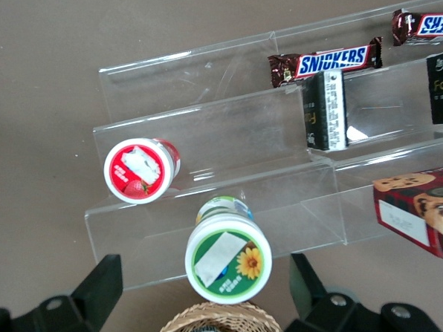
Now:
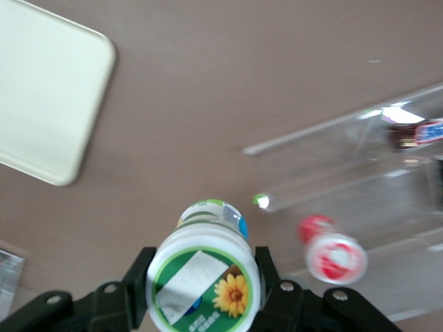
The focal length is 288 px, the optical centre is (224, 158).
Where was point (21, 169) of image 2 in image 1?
out of view
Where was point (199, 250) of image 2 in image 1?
moved
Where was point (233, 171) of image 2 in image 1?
[89, 97]
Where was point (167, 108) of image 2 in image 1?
[11, 11]
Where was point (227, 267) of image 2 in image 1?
moved
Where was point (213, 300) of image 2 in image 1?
moved
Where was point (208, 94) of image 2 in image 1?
[63, 0]
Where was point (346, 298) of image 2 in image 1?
on the gripper
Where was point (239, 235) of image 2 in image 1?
moved
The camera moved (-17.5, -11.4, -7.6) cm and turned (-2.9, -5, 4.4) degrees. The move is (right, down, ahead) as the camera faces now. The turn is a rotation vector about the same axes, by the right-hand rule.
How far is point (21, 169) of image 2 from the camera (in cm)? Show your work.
In image 1: out of view, so can't triangulate
Depth ≈ 50.1 cm
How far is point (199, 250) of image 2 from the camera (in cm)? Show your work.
In image 1: it moved, so can't triangulate
Depth ≈ 12.5 cm
